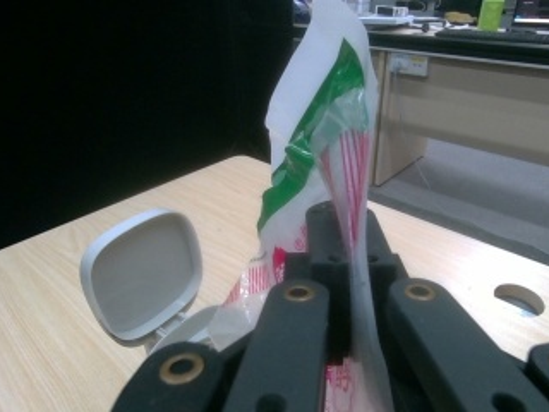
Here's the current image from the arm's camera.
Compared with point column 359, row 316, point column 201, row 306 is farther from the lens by 335 millimetres.
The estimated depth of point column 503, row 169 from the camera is 2137 millimetres.
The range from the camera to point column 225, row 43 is 1127 millimetres.
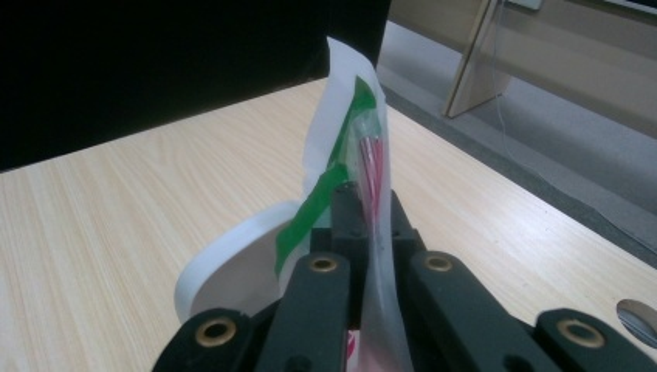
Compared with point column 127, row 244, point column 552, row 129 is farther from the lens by 1554 millimetres.
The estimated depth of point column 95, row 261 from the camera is 315 millimetres.
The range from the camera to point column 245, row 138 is 471 millimetres.
